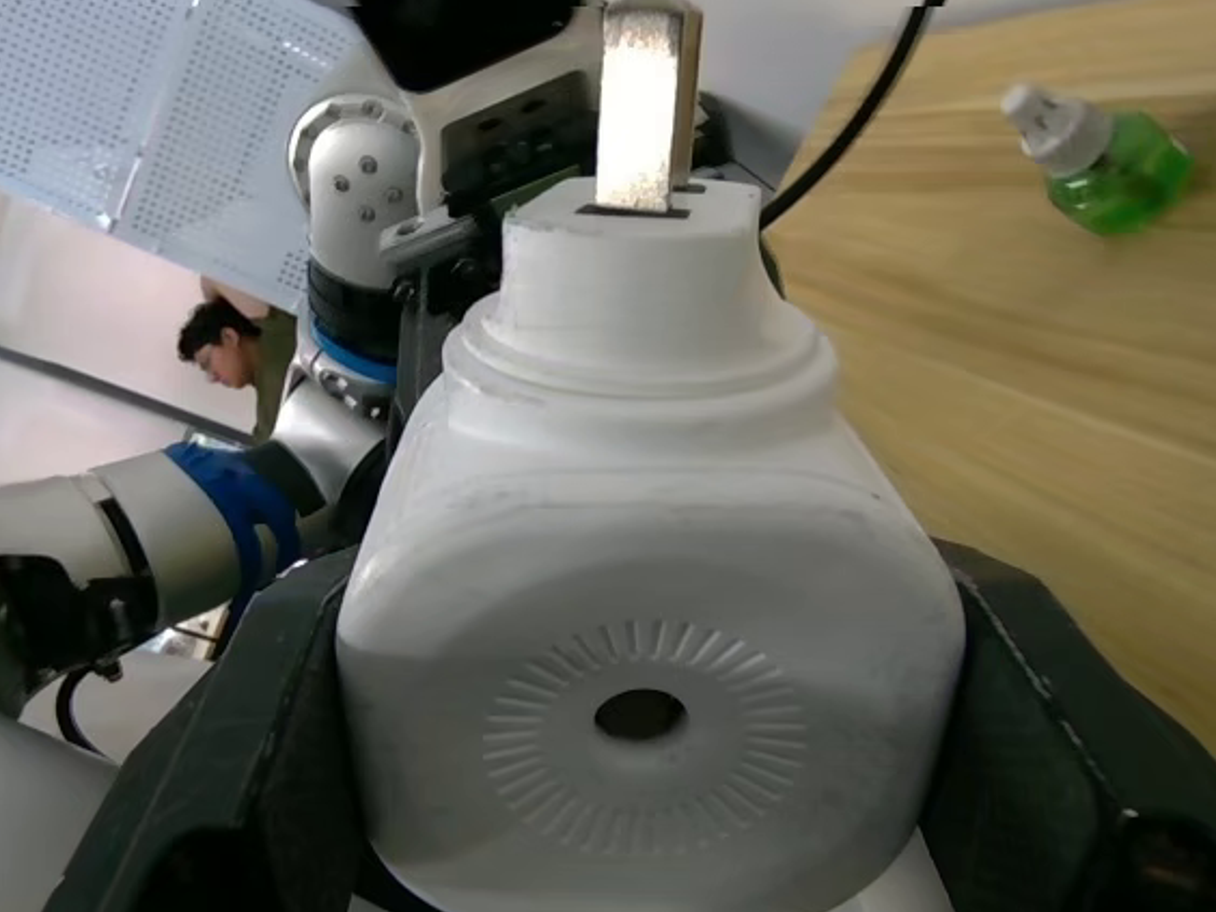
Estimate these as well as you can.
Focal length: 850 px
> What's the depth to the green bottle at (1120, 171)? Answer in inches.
13.1 inches
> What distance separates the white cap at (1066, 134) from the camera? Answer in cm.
33.6 centimetres
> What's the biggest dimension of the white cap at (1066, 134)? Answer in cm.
3.8 centimetres
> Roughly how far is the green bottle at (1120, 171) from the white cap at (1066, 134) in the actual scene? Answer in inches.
1.0 inches
